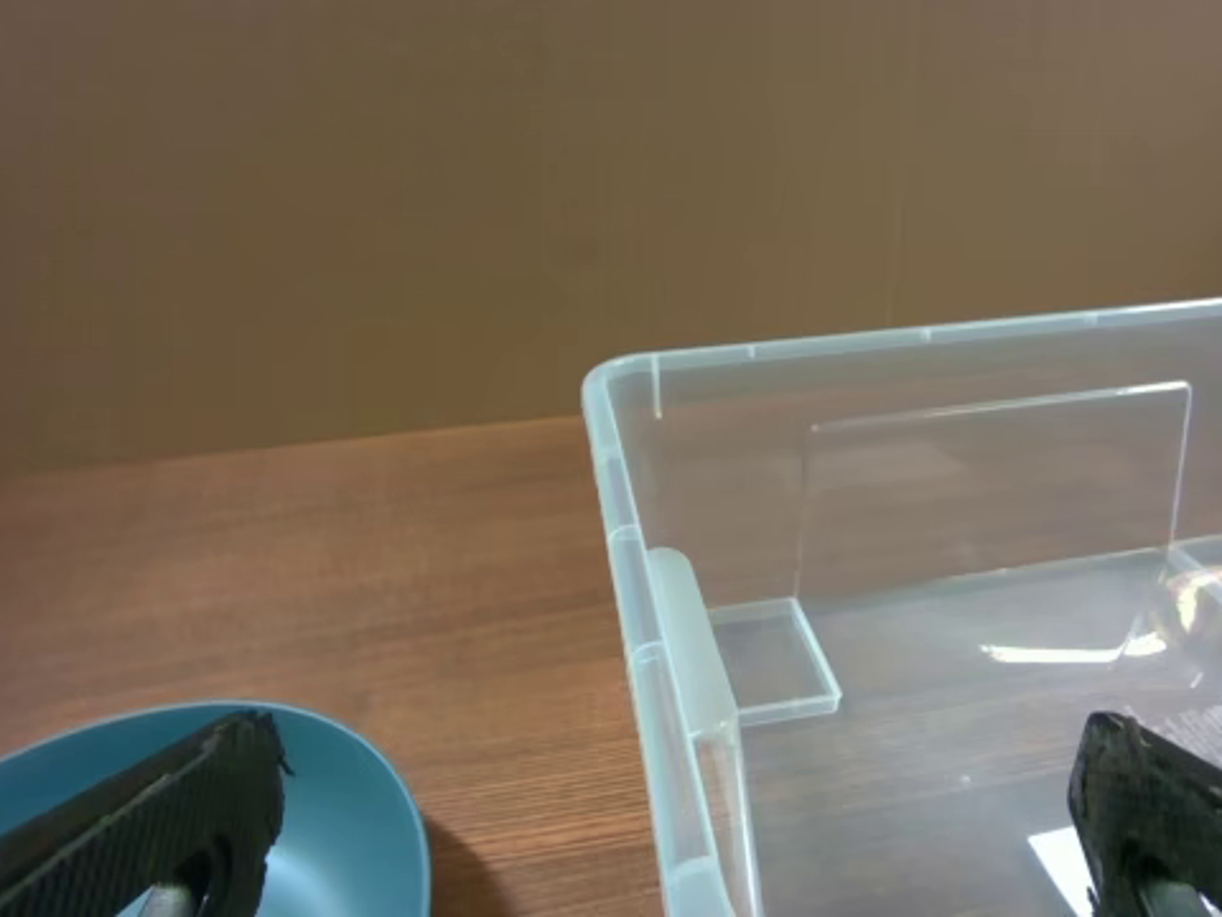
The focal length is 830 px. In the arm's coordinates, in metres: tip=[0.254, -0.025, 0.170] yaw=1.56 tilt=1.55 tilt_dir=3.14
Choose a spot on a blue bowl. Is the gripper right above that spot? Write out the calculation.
Blue bowl: pixel (350, 857)
Going straight down, the gripper lands: below the image
Gap right in the image ≈ -0.118 m
Gap up in the image ≈ 0.114 m
Image right, in the arm's axes = (cos(yaw), sin(yaw)) = (cos(1.56), sin(1.56)) = (0.011, 1.000)
Image up, in the arm's axes = (-sin(yaw), cos(yaw)) = (-1.000, 0.011)
Move = gap right · image right + gap up · image up = -0.118 · (0.011, 1.000) + 0.114 · (-1.000, 0.011) = (-0.115, -0.117) m
Target = tip + move = (0.254, -0.025) + (-0.115, -0.117) = (0.139, -0.142) m
Distance to move = √((-0.115)² + (-0.117)²) = 0.164 m
Lined up (within 0.02 m)? 0.164 ≥ 0.02, so no
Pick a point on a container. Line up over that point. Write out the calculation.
Container: pixel (981, 531)
Going straight down, the gripper lands: below the image
Gap right in the image ≈ 0.140 m
Gap up in the image ≈ 0.279 m
Image right, in the arm's axes = (cos(yaw), sin(yaw)) = (cos(1.56), sin(1.56)) = (0.011, 1.000)
Image up, in the arm's axes = (-sin(yaw), cos(yaw)) = (-1.000, 0.011)
Move = gap right · image right + gap up · image up = 0.140 · (0.011, 1.000) + 0.279 · (-1.000, 0.011) = (-0.277, 0.143) m
Target = tip + move = (0.254, -0.025) + (-0.277, 0.143) = (-0.023, 0.118) m
Distance to move = √((-0.277)² + 0.143²) = 0.312 m
Lined up already (within 0.02 m)? 0.312 ≥ 0.02, so no
